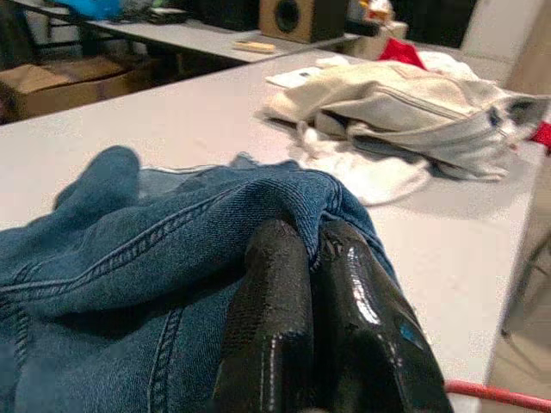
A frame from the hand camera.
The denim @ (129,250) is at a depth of 13.1 centimetres.
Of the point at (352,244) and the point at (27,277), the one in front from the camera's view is the point at (352,244).
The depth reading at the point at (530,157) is 58.2 centimetres.
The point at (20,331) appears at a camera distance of 18.1 centimetres.
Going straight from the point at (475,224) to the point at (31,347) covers 43.8 centimetres.
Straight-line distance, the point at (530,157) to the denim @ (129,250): 67.0 centimetres.
